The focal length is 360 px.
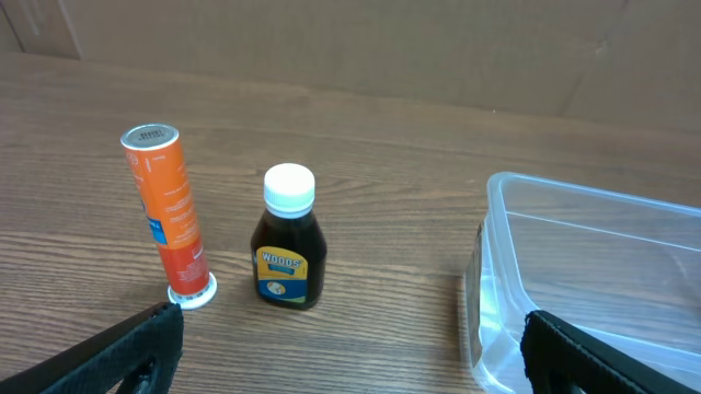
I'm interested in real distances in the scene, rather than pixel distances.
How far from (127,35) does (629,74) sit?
2.578 feet

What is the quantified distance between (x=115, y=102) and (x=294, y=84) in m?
0.257

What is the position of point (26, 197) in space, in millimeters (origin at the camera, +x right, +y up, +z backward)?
(-299, 0, -324)

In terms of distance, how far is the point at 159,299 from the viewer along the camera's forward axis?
10.26 inches

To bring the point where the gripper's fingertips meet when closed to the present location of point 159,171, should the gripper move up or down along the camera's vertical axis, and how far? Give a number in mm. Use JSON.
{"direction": "up", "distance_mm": 47}

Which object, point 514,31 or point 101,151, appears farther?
point 514,31

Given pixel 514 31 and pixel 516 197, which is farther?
pixel 514 31

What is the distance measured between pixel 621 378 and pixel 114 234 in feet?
1.139

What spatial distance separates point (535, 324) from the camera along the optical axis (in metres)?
0.090

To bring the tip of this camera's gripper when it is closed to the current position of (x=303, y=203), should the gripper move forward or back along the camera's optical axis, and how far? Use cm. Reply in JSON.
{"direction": "forward", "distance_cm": 11.3}

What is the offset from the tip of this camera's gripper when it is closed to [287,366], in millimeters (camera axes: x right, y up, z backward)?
(-41, -78, -139)

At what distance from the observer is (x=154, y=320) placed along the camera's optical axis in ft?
0.272

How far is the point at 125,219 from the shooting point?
1.039ft

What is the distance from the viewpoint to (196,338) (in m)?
0.241

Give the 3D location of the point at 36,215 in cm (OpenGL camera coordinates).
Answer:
(-27.7, -1.5, -30.9)

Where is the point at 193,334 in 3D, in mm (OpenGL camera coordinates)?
(-109, -94, -243)

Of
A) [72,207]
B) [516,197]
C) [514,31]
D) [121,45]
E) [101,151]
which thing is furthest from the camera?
[121,45]

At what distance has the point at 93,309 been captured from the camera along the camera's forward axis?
0.249m

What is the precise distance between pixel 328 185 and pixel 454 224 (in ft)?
0.456

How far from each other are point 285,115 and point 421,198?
234 mm

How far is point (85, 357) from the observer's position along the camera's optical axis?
6.4 cm

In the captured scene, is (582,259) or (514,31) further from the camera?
(514,31)

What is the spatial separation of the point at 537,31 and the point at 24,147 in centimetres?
67.0

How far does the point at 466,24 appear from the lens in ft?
1.696

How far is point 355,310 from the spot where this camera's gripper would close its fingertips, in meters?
0.186

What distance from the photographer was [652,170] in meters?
0.502

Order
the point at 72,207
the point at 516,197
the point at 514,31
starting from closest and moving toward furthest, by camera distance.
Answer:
the point at 516,197
the point at 72,207
the point at 514,31
